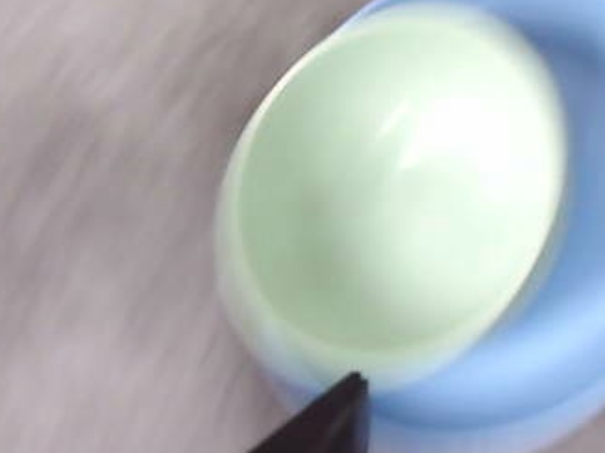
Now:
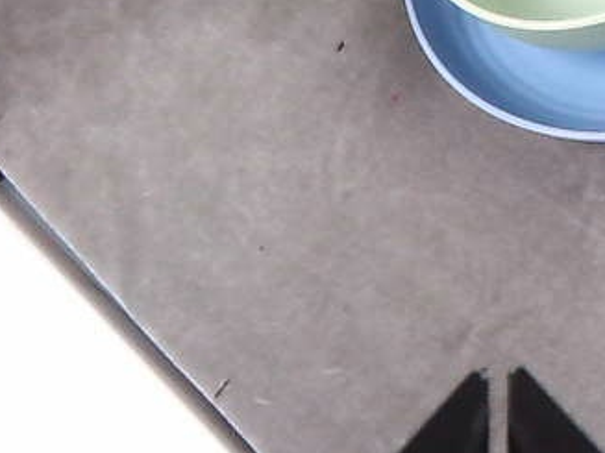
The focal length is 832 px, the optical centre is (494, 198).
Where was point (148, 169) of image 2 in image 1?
out of view
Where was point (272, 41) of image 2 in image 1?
[145, 352]
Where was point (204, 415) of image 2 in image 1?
out of view
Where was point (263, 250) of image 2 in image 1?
out of view
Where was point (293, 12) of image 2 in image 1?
[159, 317]
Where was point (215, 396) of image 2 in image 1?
out of view
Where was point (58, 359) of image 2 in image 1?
out of view
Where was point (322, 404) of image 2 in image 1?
out of view
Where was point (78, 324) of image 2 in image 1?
out of view
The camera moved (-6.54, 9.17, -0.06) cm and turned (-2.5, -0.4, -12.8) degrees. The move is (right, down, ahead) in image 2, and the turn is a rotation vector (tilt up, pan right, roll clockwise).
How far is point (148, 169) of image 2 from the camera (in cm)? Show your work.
Match in image 1: out of view, so can't triangulate
Depth ~ 39.6 cm
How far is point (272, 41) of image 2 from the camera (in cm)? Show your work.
Match in image 1: (145, 352)
Lens distortion: small
Corrected for the turn = (145, 352) rotated by (2.5, 0.4, 12.8) degrees = (132, 235)
Shift in y = 235 - 41 = 194 px
Pixels from centre = 235 - 198 = 37 px
Depth = (focal length * move down - pixels from centre * move ahead) / shift = (832 * 9.17 - 37 * (-0.06)) / 194 = (7629.44 - (-2.22)) / 194 = 7631.66 / 194 = 39.3 cm
